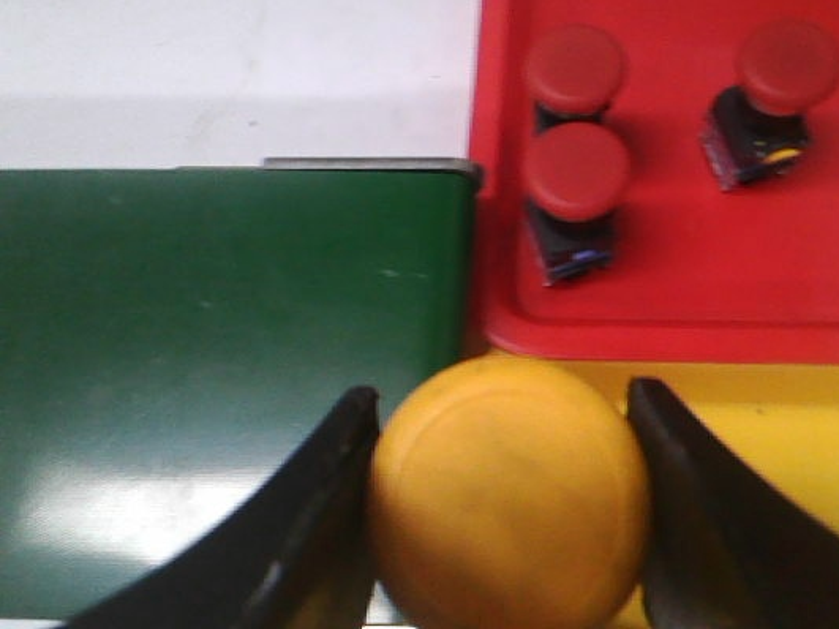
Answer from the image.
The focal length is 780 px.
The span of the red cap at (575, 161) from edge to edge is 3.6 cm.
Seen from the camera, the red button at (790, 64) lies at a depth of 28.6 cm.
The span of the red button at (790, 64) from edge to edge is 3.8 cm.
